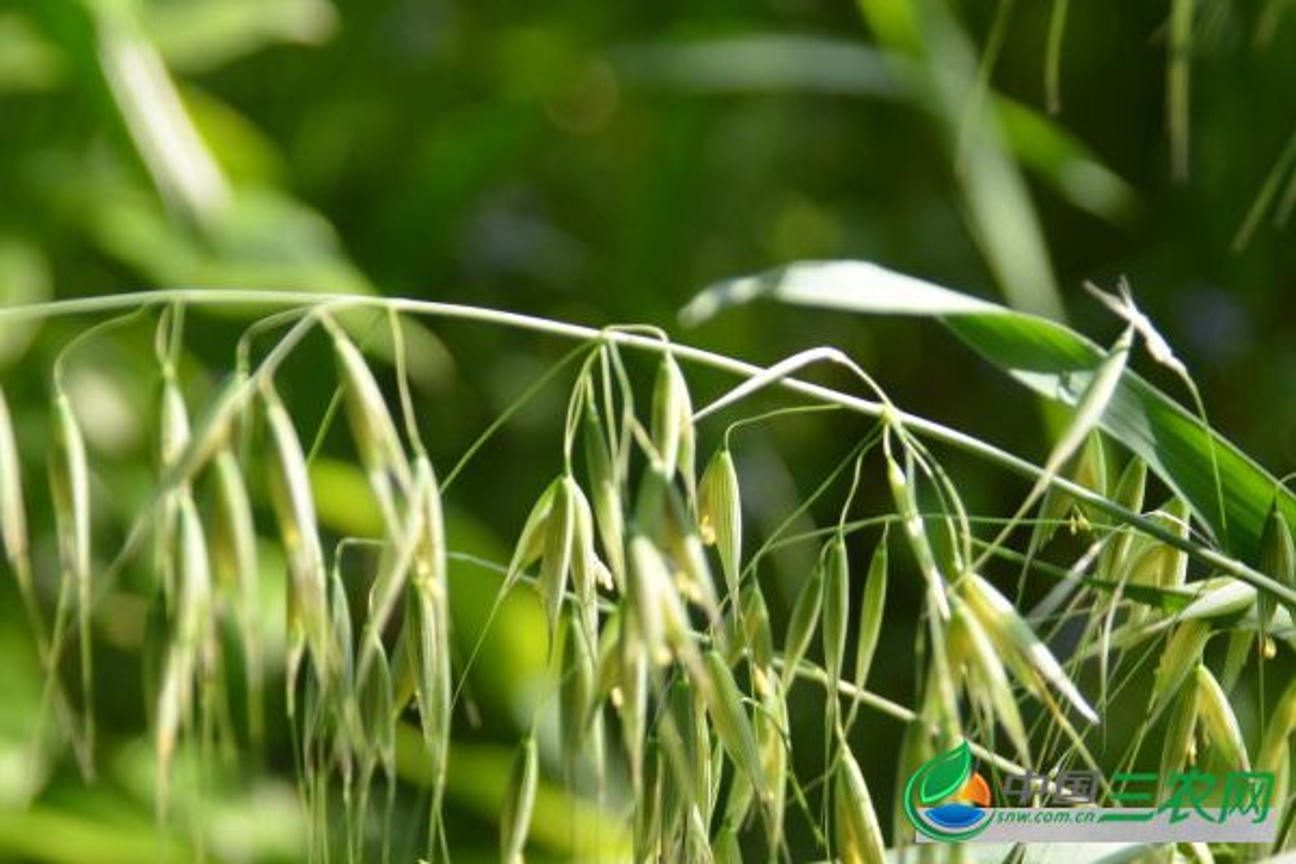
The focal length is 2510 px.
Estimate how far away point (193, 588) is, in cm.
29.0
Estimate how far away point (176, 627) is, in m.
0.291
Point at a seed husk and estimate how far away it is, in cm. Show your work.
Pixel: (72, 528)
Edge pixels: (59, 389), (89, 739)
Apparent size = √((89 − 59)² + (739 − 389)²) = 351 px
Real size ≈ 4.3 cm
Distance = focal length × real size ÷ apparent size = 2510 × 4.3 ÷ 351 = 30.7 cm
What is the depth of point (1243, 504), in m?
0.319
